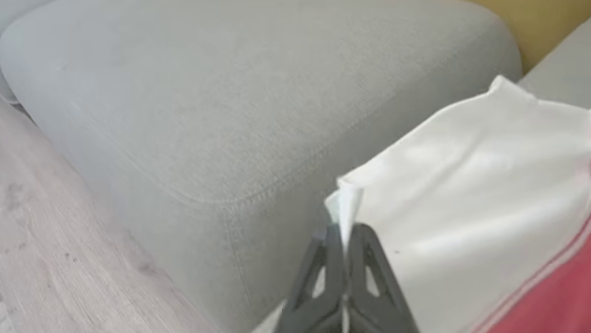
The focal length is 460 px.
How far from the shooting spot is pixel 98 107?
685 mm

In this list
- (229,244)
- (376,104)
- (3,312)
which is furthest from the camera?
(3,312)

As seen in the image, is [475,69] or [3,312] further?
[3,312]

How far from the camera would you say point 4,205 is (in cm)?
119.6

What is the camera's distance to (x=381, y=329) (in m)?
0.073

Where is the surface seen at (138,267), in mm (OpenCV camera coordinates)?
(-300, 195, 896)

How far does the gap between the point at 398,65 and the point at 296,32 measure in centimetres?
16.9

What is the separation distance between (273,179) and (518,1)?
19.24 inches

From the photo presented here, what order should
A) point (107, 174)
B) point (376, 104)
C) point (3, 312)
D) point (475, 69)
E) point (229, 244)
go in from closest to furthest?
point (229, 244) → point (376, 104) → point (475, 69) → point (107, 174) → point (3, 312)

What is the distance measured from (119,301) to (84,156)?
10.82 inches

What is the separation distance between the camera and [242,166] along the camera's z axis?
19.07 inches

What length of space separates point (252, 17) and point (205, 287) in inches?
17.11

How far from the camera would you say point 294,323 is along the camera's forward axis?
0.077m

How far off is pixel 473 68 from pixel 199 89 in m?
0.358

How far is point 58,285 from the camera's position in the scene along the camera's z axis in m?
0.917

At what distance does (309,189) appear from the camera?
0.480 m

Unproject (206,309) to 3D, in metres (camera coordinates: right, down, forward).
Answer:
(-0.108, 0.174, 0.559)

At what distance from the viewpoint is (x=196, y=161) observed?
0.511 metres

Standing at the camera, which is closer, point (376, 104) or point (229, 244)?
point (229, 244)

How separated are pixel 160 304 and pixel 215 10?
51.5 centimetres

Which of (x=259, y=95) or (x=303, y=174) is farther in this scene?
(x=259, y=95)

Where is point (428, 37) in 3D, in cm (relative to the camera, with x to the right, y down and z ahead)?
(17.6, -17.1, 60.2)

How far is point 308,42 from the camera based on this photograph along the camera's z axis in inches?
24.87
